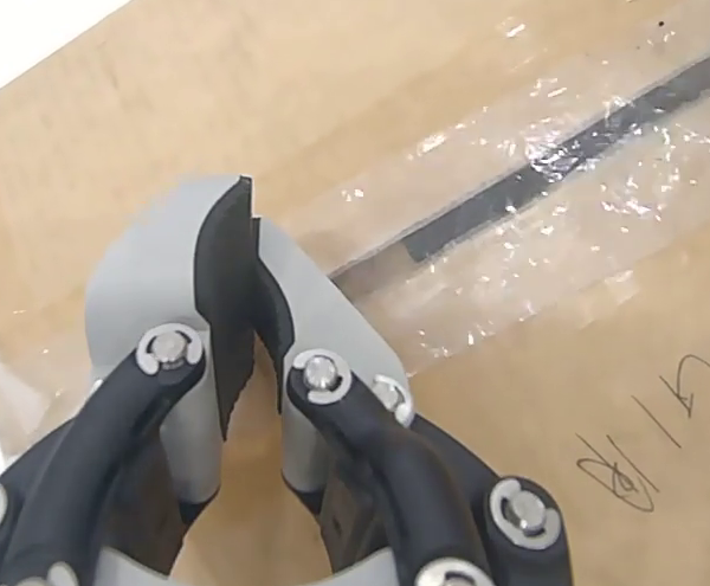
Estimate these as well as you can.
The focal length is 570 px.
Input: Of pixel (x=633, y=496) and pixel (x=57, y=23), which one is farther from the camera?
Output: pixel (x=57, y=23)
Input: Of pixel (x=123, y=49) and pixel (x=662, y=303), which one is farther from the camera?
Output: pixel (x=123, y=49)
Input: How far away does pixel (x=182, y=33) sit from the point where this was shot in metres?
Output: ~0.16 m
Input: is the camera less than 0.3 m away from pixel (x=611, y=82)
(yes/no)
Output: yes
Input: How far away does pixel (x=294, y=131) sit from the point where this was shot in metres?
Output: ~0.15 m
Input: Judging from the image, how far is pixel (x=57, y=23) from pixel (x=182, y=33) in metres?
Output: ~0.29 m
